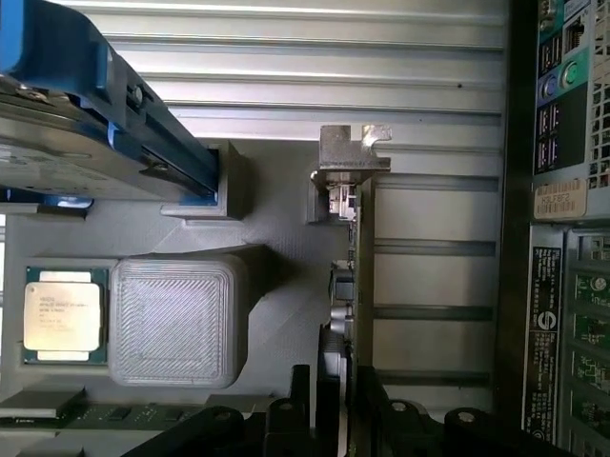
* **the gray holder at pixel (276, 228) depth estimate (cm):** 22.1
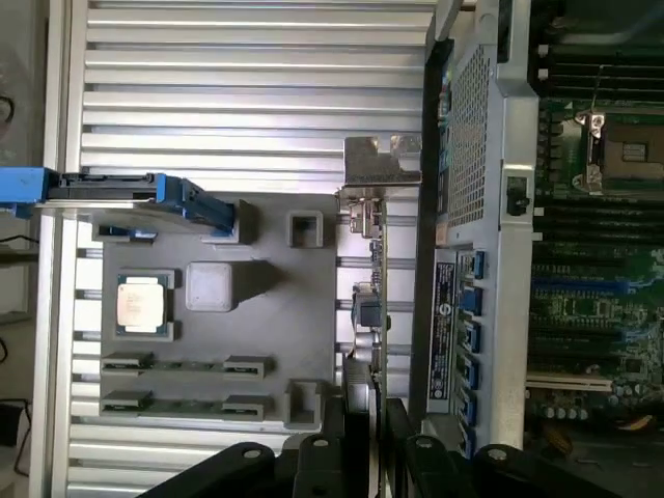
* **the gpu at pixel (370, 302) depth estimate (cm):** 13.8
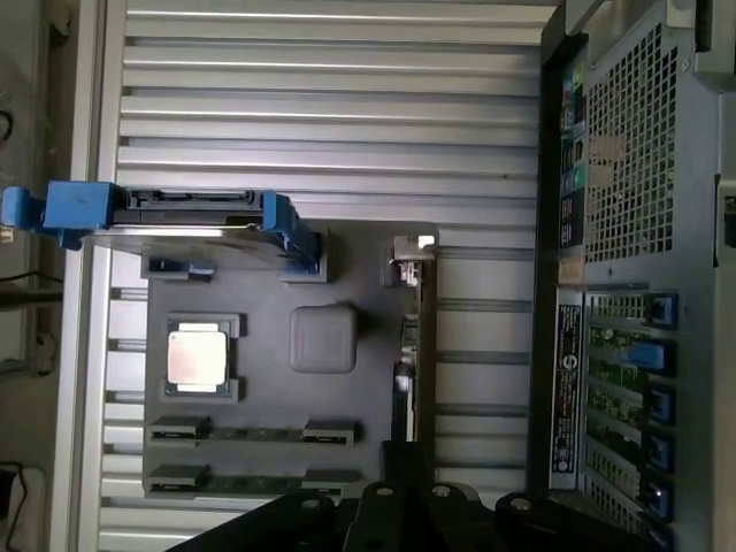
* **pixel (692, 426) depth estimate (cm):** 18.2
